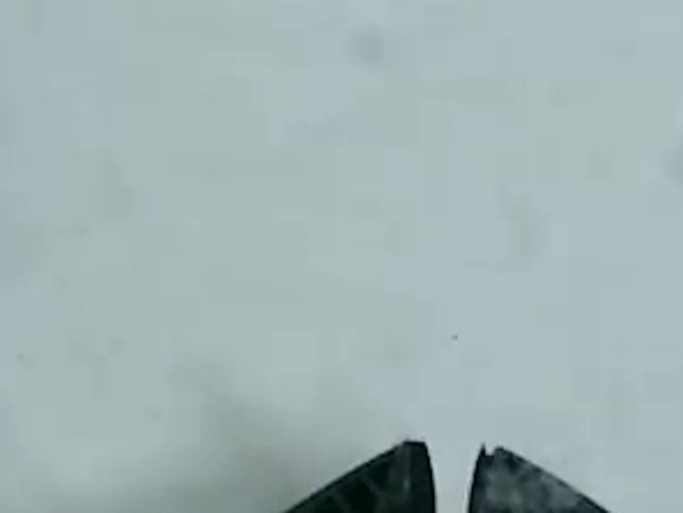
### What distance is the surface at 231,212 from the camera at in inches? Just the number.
6.1

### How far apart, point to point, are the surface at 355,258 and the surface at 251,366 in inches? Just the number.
0.9

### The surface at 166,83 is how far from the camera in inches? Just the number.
6.1

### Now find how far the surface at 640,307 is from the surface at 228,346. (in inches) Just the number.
2.6

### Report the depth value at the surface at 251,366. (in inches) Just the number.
6.0

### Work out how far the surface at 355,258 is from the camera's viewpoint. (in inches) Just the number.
6.2

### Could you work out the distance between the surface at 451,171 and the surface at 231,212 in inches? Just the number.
1.3

